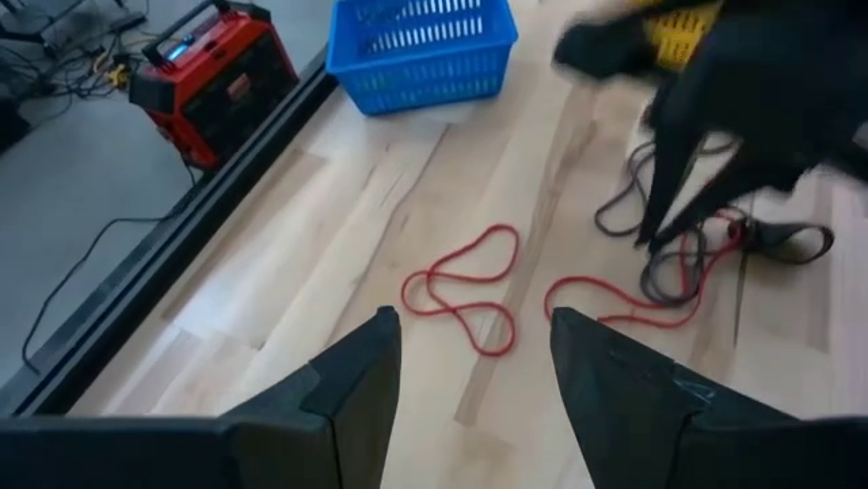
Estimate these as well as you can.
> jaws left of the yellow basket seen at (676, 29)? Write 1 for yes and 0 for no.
1
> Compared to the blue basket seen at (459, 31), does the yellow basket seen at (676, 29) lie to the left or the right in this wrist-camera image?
Right
